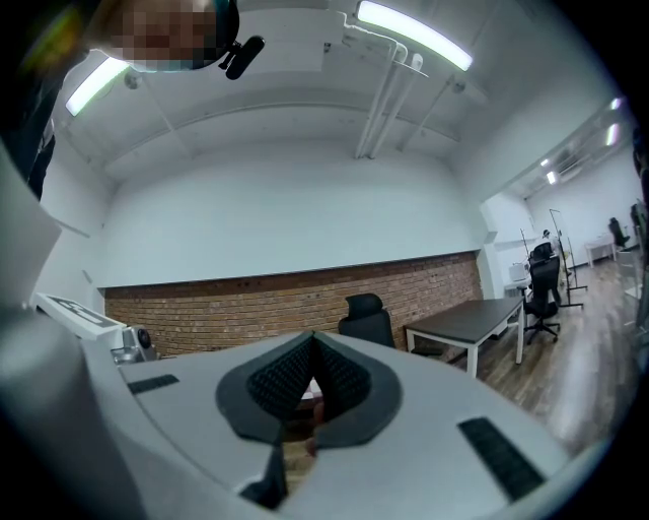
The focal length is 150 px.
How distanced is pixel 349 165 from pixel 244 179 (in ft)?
3.868

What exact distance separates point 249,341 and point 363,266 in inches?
49.64

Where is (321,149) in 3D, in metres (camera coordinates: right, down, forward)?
(0.082, -1.319, 1.623)

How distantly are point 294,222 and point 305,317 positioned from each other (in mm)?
847

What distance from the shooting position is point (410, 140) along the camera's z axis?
1.599 m

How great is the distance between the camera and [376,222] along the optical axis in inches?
57.35

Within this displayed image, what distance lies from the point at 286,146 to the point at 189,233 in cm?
144.0

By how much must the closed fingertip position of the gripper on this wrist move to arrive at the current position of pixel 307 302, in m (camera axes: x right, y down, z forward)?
(-0.059, 0.330, 1.224)

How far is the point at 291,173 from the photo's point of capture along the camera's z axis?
1487 mm

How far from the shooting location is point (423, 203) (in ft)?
5.300

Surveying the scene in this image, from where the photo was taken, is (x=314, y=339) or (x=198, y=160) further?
(x=198, y=160)

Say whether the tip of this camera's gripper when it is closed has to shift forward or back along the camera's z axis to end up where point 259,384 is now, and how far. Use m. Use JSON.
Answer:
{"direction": "back", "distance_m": 0.049}

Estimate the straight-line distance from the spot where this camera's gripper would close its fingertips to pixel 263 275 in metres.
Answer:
1.211

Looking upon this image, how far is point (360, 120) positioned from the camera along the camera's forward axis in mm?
1441

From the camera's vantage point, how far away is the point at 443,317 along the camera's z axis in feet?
4.022

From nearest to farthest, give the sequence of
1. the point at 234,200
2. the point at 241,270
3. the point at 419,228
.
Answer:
the point at 241,270 < the point at 234,200 < the point at 419,228

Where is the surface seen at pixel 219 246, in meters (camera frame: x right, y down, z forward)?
(-0.845, -0.113, 1.228)

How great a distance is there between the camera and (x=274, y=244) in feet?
4.227

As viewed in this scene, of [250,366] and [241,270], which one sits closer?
[250,366]

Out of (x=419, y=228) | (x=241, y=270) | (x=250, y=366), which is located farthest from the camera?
(x=419, y=228)

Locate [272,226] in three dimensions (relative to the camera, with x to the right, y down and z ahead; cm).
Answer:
(-38.2, -28.5, 132.2)

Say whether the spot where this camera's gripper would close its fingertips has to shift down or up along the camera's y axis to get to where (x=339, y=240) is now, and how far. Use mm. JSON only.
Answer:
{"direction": "up", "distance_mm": 223}

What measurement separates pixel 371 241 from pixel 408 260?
542 millimetres

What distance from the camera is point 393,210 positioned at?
5.001ft

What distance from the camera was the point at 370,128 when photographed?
1.220 metres

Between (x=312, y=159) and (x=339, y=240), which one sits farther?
(x=312, y=159)

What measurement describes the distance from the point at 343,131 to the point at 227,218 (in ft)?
5.673
